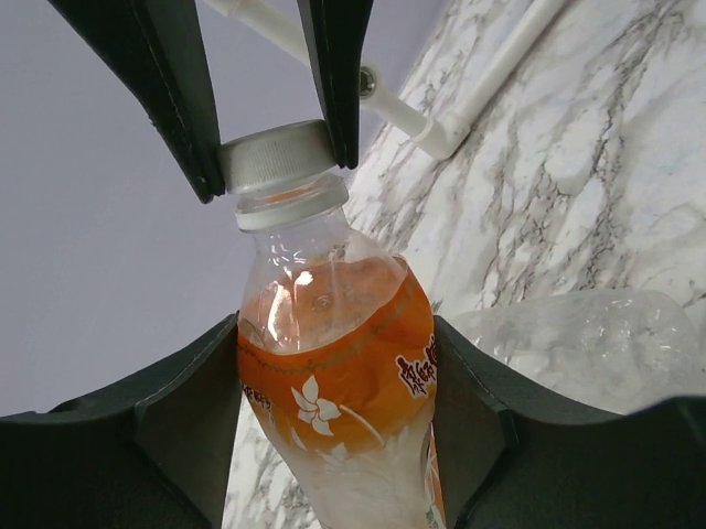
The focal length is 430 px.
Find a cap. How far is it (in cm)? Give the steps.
Position in the image: (278, 157)
Edges: (223, 171), (331, 144)
Span in pixels = sqrt((331 - 223)^2 + (171 - 144)^2) = 111 px
Actual span: about 2.8 cm
Depth = focal length * actual span / span in pixels = 430 * 2.8 / 111 = 10.8 cm
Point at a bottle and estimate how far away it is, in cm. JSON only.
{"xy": [337, 349], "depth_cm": 10.5}
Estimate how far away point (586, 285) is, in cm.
29.7
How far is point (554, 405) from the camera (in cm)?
7.3
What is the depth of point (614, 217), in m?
0.300
